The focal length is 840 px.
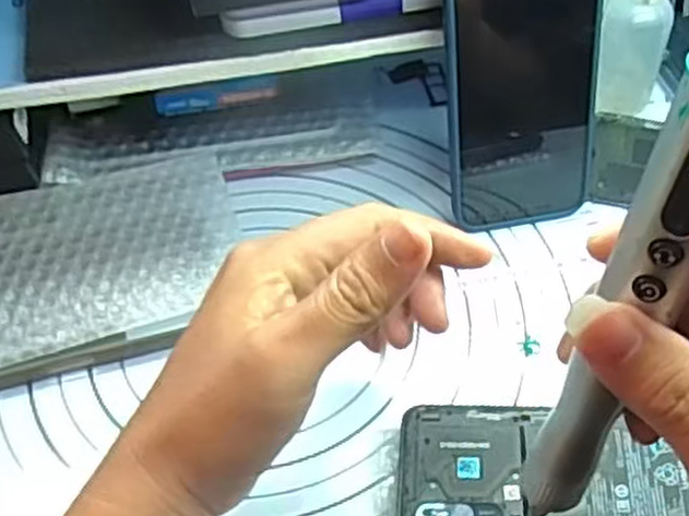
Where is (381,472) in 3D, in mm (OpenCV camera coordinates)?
(18, 93, 360)

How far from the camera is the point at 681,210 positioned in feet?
0.589

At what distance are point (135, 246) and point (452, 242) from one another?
17.8 cm

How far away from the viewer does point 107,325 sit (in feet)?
1.340

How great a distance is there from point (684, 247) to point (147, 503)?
183 mm

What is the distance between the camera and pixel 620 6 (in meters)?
0.456

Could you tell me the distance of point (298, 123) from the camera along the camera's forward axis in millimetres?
478

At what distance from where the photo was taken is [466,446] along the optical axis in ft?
1.146

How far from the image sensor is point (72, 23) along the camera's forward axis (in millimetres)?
418

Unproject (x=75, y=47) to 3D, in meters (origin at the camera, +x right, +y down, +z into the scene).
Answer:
(-0.112, -0.091, 0.407)

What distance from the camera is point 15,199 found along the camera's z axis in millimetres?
446

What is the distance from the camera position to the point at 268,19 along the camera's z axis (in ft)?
1.308

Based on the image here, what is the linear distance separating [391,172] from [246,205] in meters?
0.081

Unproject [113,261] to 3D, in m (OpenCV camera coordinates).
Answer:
(-0.104, 0.003, 0.424)

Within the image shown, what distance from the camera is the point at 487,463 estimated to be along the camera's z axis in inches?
13.52
